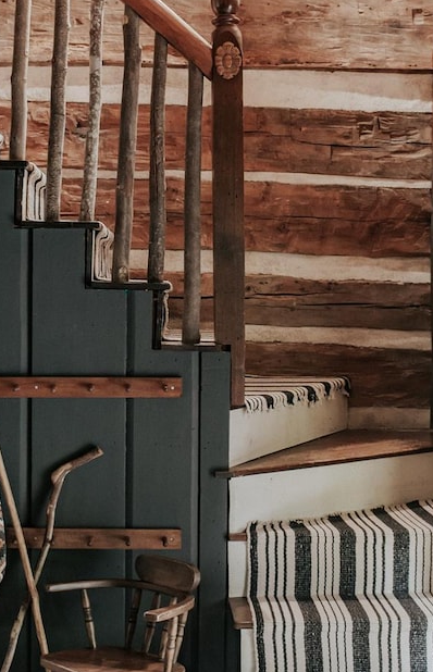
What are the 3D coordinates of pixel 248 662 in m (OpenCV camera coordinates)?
(0.10, 1.01, 2.95)

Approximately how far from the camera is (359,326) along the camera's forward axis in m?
4.17

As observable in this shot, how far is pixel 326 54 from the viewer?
407cm

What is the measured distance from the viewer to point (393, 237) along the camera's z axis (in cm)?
413

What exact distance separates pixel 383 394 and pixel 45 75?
80.7 inches

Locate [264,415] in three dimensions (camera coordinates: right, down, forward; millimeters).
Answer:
(170, 279, 3297)

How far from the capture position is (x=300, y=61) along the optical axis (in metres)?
4.07

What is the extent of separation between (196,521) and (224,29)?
1.63 m

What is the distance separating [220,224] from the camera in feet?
10.1

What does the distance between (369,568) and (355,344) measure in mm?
1306

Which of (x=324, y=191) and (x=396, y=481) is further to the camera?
(x=324, y=191)

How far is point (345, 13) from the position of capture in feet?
13.4

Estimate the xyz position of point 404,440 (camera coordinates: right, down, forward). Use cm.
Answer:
(73, 41, 368)

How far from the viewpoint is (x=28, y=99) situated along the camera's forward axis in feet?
13.2

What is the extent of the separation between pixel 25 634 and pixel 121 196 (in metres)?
1.47

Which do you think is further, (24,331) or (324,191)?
(324,191)

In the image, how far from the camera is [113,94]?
402 centimetres

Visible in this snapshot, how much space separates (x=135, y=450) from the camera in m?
3.10

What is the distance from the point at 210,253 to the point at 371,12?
51.1 inches

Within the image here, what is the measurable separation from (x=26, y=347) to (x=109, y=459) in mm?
459

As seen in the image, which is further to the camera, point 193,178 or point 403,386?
point 403,386
